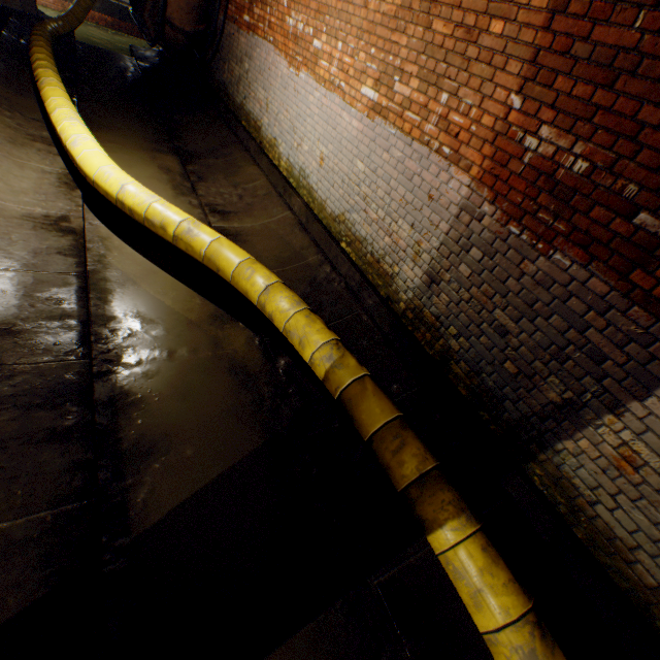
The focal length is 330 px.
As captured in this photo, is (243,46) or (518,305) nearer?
(518,305)

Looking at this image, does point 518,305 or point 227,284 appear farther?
point 227,284

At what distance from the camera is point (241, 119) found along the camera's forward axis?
7.67 metres

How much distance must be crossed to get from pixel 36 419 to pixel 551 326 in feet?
13.1

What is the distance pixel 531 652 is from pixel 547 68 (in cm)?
382

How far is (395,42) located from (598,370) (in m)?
3.79

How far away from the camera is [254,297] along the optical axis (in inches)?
145

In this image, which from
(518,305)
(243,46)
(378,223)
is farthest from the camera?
(243,46)

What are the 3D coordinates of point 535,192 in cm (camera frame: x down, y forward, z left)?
(-108, 259, -161)

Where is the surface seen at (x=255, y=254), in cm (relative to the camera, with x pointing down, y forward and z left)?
(-115, 499, 113)

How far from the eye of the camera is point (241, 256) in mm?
3818

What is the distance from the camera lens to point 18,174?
4391mm

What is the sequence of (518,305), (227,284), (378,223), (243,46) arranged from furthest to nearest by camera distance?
(243,46) > (227,284) > (378,223) > (518,305)

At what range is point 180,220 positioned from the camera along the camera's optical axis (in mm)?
3955

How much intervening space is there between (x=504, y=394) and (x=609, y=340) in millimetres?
937

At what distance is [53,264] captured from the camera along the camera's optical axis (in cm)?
357

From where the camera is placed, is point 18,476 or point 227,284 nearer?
point 18,476

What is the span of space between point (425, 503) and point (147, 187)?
6233mm

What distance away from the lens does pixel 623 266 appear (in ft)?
7.20

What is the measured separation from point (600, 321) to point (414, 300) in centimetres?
177

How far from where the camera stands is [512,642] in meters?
2.00

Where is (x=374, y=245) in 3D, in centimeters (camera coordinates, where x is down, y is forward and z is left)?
(-109, 427, -58)

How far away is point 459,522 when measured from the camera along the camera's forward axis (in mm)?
2363
